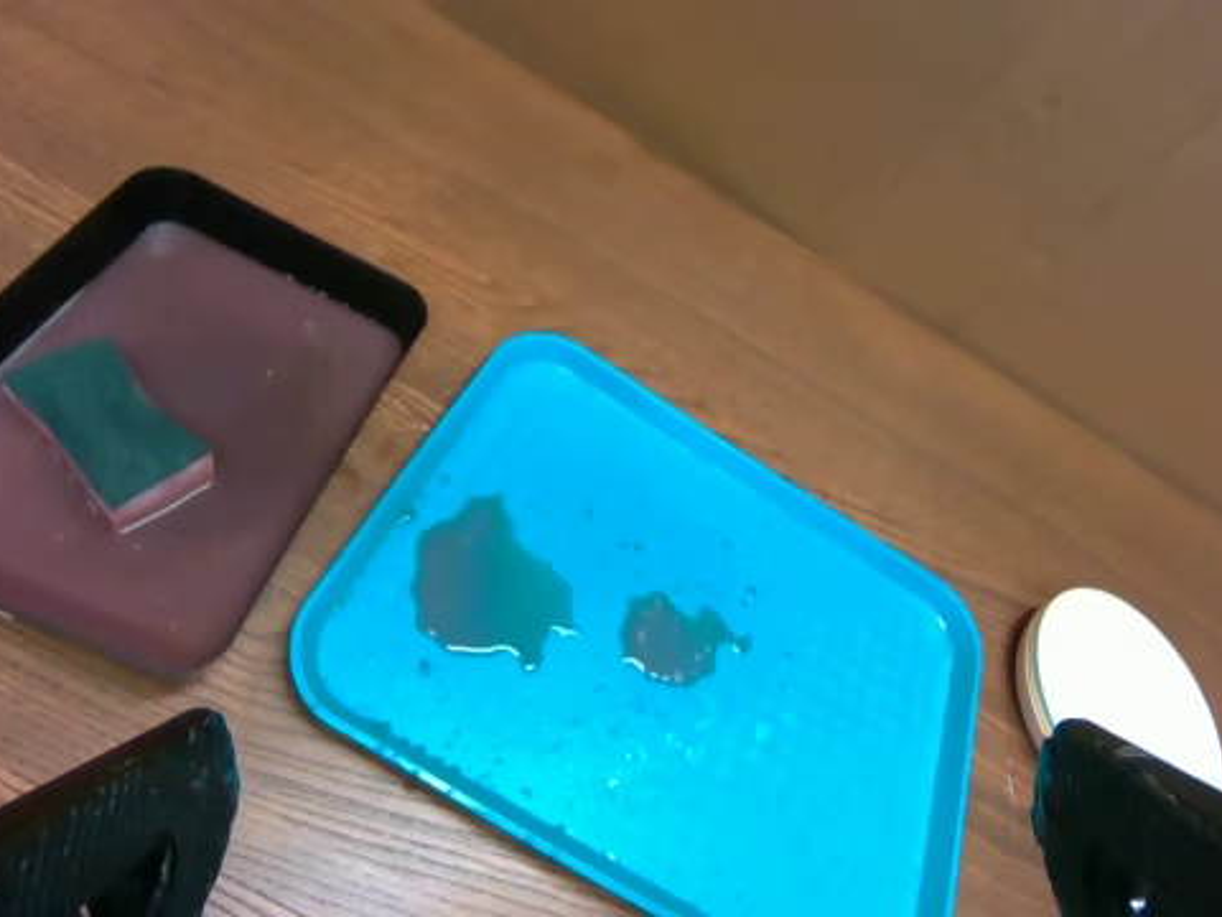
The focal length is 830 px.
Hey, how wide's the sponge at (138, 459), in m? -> 0.047m.
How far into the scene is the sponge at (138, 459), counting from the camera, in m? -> 0.409m.
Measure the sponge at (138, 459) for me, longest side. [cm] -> 9.9cm.
